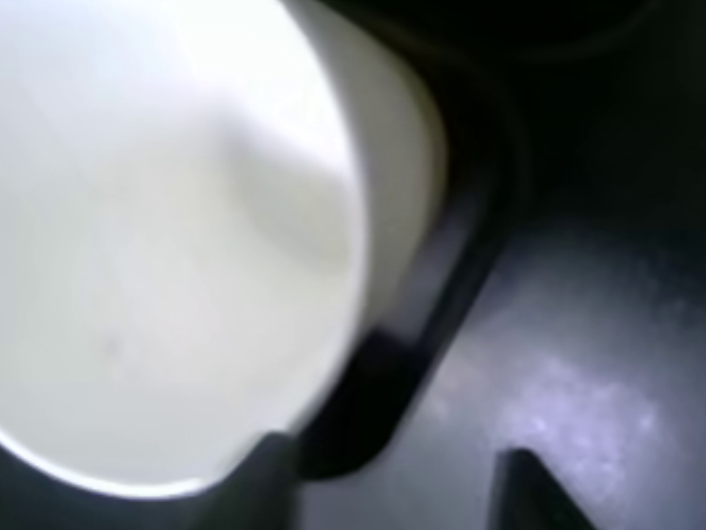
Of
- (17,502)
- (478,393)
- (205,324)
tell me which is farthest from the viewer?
(17,502)

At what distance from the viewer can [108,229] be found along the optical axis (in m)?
0.126

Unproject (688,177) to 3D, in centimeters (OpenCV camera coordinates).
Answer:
(6.6, -1.7, 14.9)

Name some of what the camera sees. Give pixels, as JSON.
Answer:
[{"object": "white cup", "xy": [112, 181]}]

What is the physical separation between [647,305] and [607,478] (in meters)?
0.039

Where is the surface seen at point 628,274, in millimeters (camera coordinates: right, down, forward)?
(57, 2, 157)

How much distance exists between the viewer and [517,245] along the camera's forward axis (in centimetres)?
16.3

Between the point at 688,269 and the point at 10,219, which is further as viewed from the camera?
the point at 688,269

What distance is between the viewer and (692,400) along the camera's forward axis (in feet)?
0.519

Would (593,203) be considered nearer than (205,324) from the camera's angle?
No

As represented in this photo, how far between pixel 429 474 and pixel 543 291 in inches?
2.02

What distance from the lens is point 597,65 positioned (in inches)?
5.88

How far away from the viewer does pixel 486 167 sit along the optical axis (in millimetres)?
161

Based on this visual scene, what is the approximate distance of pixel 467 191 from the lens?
16.3cm

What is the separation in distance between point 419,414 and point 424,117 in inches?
2.73

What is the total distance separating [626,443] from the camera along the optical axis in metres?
0.165

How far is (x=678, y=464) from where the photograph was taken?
162 millimetres

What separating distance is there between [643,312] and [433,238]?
46mm
